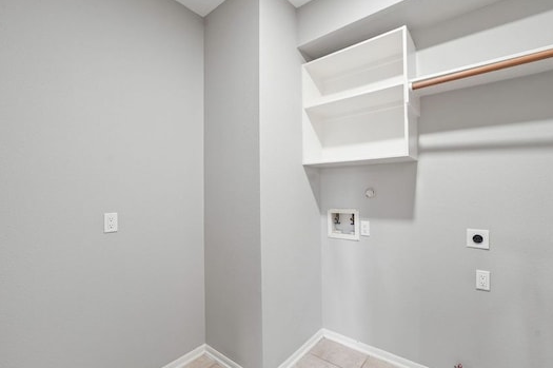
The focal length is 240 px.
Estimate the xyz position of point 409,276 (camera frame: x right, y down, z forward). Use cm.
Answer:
(94, 65, 161)

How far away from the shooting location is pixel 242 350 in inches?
65.4

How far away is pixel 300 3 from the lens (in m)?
1.82

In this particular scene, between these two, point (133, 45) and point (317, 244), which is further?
point (317, 244)

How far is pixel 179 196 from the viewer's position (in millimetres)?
1854

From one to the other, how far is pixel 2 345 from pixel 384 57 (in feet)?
8.78

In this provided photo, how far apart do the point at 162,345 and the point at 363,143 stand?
2.05 metres

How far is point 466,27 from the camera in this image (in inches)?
55.9

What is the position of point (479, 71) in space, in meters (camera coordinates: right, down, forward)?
(1.05, -0.57, 1.16)

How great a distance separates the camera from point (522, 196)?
4.07 ft

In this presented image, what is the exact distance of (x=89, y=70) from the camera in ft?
4.84

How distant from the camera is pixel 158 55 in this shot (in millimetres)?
1772

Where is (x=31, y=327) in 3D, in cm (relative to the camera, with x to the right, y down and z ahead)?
(-120, 71, 127)

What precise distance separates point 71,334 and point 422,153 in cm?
235

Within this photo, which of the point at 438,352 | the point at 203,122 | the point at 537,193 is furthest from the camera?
the point at 203,122

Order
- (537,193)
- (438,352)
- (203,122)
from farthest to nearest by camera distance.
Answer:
(203,122), (438,352), (537,193)

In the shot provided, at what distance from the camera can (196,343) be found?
6.24 feet

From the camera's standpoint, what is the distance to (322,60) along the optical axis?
1.78m

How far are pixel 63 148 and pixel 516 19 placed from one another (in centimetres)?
259

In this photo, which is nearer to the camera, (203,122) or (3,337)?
(3,337)

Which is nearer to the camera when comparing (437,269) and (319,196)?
(437,269)

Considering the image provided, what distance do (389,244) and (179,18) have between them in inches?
90.3

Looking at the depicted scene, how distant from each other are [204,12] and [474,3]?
185 centimetres
